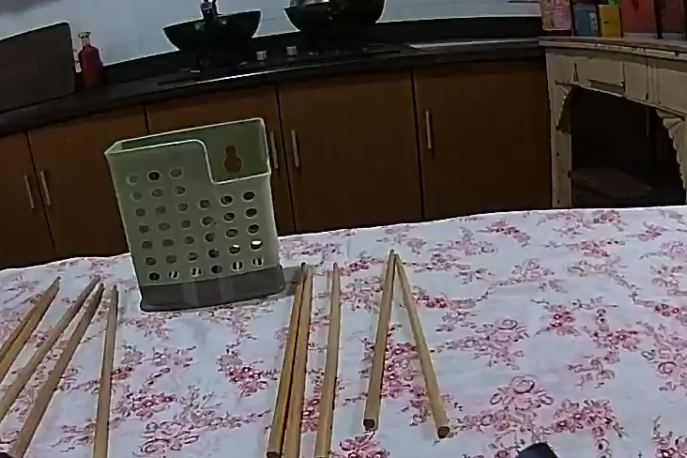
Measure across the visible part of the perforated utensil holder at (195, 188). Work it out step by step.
Real span: about 12.5 cm
Edges: (125, 229), (272, 205)
Span in pixels = sqrt((272 - 125)^2 + (229 - 205)^2) = 149 px
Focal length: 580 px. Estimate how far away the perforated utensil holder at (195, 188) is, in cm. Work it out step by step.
Distance = focal length * real span / span in pixels = 580 * 12.5 / 149 = 48.7 cm
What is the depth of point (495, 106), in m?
1.510
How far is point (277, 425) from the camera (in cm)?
32.8
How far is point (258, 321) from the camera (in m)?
0.457
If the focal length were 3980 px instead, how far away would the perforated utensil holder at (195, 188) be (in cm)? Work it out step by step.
Distance = focal length * real span / span in pixels = 3980 * 12.5 / 149 = 333.9 cm
